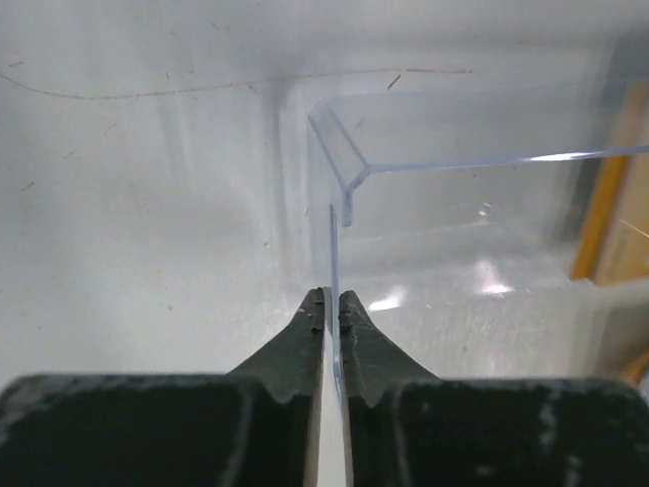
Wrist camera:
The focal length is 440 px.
What depth would a depth sensor at the camera report for the surface at 475,209? [cm] Leave out the unit.
18.0

Using depth, how far is the surface at 577,398 from the surface at 588,339? [cm] Leave out the unit.
25.0

Let me know whether the surface at 245,211 is farther from the camera than 8 centimetres.
Yes

The surface at 168,294 or the surface at 577,398, which one's closer?
surface at 577,398

Depth to the surface at 71,106, please. [cm] Leave out the unit.
13.6

